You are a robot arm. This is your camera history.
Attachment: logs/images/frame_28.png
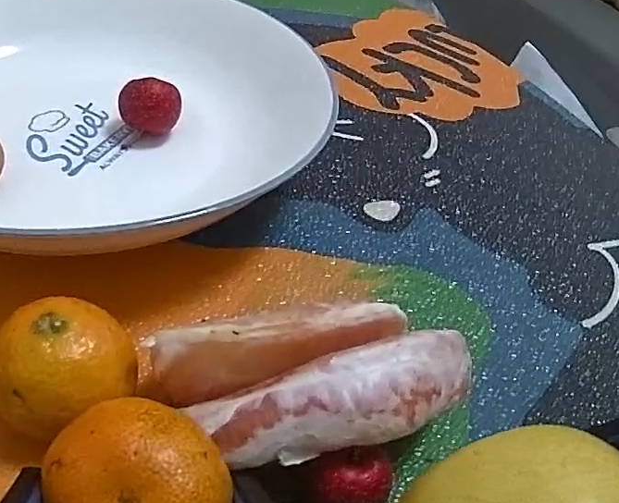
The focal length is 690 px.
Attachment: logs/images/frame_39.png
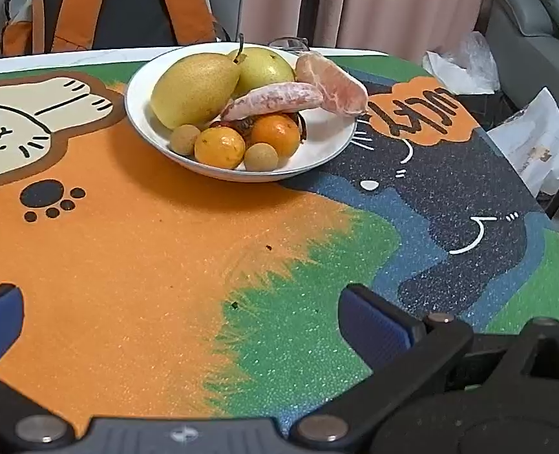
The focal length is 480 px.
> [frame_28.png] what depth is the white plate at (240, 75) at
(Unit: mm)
308 mm
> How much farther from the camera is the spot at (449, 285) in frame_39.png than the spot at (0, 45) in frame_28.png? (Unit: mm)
63 mm
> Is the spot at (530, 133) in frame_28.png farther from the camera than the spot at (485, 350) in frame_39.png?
yes
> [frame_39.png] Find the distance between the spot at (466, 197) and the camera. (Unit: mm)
438 mm
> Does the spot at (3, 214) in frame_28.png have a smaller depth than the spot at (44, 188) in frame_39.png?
yes
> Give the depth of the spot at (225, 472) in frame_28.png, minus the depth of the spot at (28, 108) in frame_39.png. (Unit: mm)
-287 mm
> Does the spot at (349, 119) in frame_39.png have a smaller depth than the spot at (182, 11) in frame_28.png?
no
